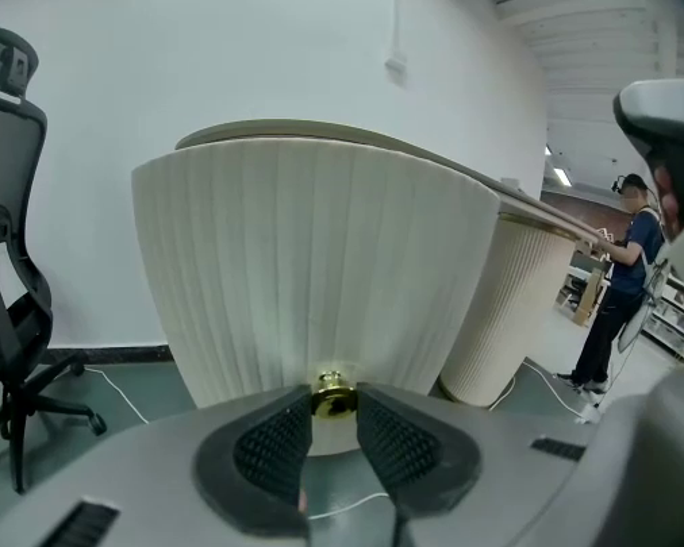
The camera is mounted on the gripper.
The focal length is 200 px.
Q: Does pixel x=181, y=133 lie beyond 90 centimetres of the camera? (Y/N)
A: N
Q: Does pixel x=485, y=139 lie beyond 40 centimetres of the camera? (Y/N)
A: Y
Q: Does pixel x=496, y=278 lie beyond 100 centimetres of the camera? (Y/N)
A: N
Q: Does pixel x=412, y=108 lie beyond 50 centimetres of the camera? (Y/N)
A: Y
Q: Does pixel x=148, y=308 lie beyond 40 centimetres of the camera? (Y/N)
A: Y
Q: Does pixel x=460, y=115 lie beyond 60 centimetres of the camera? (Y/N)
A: Y
